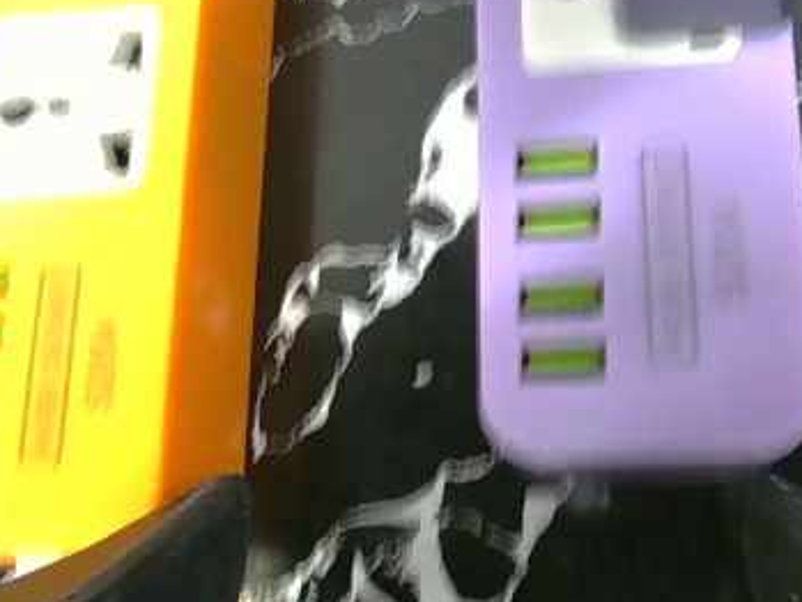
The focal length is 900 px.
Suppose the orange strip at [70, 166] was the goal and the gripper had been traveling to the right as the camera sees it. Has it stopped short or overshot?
overshot
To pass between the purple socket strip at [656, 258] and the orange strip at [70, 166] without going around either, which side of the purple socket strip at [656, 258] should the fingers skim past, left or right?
left
